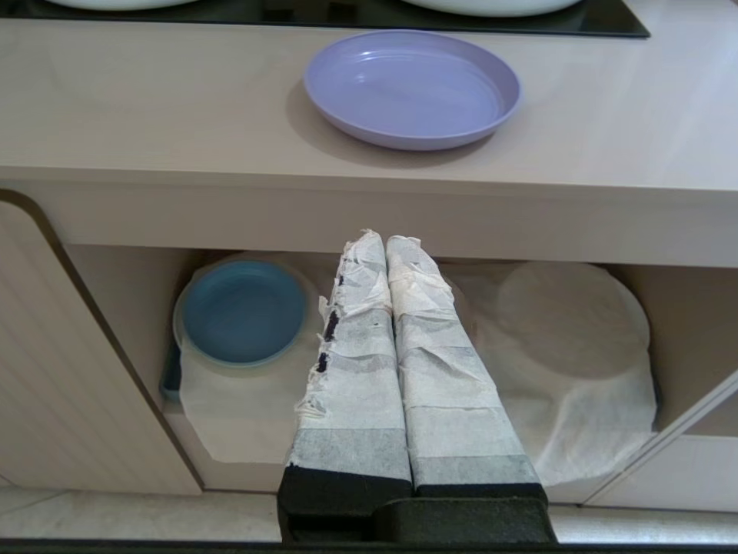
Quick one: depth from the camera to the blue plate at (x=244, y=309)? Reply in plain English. About 82.1 cm from the camera.
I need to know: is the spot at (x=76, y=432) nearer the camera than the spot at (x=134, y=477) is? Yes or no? Yes.
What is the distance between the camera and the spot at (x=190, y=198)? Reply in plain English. It's roughly 42.2 cm from the lens.
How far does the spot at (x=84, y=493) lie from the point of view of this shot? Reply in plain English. Depth: 105.8 cm.
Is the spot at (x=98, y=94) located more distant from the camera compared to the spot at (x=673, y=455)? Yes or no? No.
